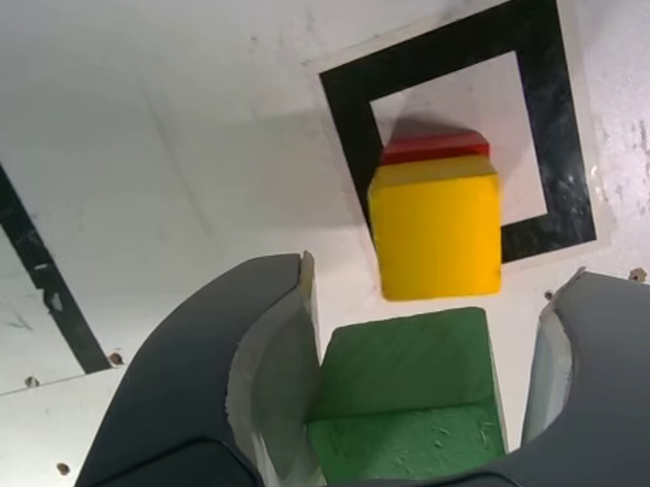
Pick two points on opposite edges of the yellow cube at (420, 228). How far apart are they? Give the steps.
Real size ≈ 4.1 cm
Opposite edges: (372, 232), (500, 224)
Apparent size = sqrt((500 - 372)^2 + (232 - 224)^2) = 128 px
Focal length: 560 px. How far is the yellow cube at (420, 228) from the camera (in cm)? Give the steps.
Depth = focal length * real size / apparent size = 560 * 4.1 / 128 = 17.9 cm
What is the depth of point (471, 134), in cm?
23.2
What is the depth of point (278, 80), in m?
0.245
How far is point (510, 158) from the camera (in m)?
0.241
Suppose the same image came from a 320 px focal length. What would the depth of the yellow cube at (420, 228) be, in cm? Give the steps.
Depth = focal length * real size / apparent size = 320 * 4.1 / 128 = 10.2 cm
